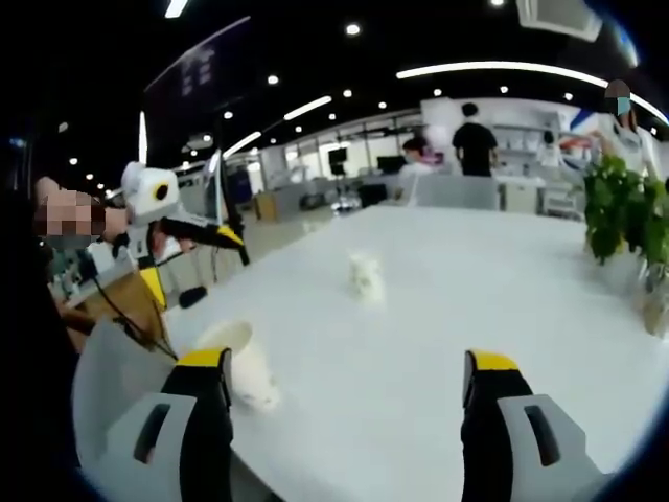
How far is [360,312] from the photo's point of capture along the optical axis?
39.0cm

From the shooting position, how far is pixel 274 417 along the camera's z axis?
205 mm

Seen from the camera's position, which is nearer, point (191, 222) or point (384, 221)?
point (191, 222)

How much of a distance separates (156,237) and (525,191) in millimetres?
2930

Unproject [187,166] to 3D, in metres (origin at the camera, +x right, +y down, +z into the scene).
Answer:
(-4.317, -2.422, 4.589)

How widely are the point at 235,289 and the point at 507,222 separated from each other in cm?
98.7

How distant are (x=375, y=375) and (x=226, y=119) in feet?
17.900

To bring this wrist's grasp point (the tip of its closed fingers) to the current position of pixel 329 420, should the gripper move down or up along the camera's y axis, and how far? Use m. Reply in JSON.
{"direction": "down", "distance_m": 0.132}

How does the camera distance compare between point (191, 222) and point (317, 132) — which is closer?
point (191, 222)

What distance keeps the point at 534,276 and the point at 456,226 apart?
1.355ft

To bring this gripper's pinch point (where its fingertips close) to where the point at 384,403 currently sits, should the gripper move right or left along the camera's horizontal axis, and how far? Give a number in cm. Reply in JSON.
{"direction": "right", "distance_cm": 3.4}

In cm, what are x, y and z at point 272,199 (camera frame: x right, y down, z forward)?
(-176.3, -135.2, 504.4)

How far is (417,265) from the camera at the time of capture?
522 millimetres

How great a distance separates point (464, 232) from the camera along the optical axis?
2.215 ft

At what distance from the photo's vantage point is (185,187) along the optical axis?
4.586 metres

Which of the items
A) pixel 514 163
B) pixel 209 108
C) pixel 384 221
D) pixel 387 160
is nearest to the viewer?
pixel 209 108

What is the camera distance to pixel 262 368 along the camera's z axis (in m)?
0.199

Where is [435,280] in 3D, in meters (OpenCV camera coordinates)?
(0.191, 0.054, 0.443)

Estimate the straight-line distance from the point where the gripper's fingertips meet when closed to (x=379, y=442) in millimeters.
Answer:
145

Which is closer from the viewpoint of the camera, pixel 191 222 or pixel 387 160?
pixel 191 222

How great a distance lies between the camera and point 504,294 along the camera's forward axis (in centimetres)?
34.4

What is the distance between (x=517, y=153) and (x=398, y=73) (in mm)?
2847

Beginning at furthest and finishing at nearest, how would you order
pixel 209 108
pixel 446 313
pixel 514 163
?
pixel 514 163 > pixel 209 108 > pixel 446 313

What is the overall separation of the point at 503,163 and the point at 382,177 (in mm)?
2692

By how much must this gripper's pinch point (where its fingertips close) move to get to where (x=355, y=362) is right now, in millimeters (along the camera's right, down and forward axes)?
(3, 93, 154)

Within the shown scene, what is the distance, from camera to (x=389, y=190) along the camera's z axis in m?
4.216

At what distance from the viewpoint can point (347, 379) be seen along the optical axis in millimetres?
256
